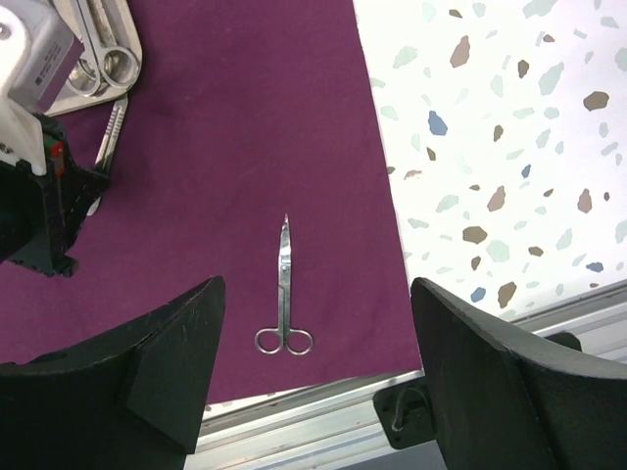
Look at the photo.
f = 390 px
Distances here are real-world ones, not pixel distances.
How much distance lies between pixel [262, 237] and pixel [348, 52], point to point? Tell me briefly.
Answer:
I'd say 16.0 cm.
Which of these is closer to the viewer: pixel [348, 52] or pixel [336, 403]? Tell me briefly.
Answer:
Pixel [348, 52] is closer to the camera.
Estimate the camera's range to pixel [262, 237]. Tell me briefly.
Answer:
Close to 32.8 cm.
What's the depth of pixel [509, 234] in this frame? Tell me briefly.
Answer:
I'd estimate 33.1 cm.
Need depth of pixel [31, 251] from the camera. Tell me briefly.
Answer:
Close to 22.5 cm.
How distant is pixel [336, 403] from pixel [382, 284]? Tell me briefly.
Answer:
Roughly 13.7 cm in a straight line.
